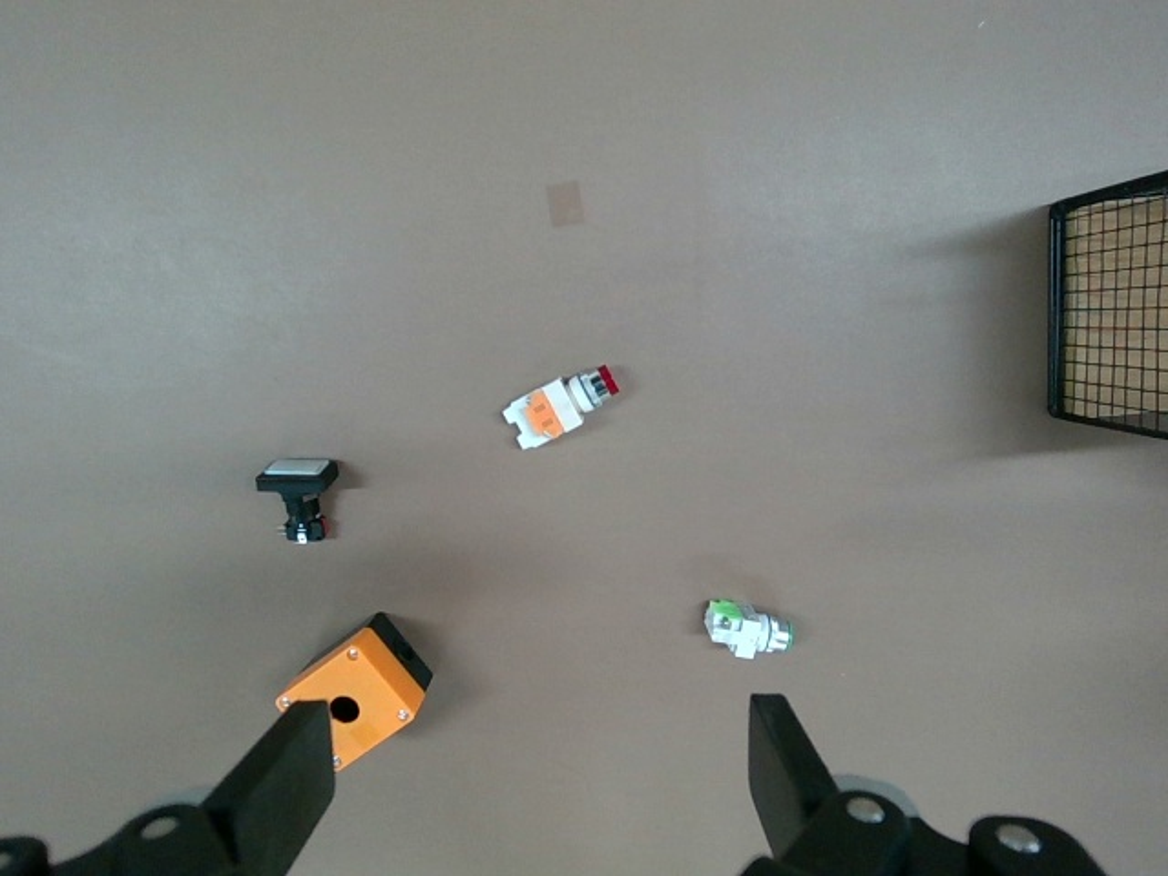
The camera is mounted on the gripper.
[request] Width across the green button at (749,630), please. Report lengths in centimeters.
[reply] 3.8 cm
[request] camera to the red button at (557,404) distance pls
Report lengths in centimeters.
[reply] 50.4 cm
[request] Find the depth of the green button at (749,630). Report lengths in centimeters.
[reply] 52.4 cm
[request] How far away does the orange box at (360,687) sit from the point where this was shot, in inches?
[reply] 19.9 in
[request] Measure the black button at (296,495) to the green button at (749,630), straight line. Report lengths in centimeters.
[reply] 34.7 cm
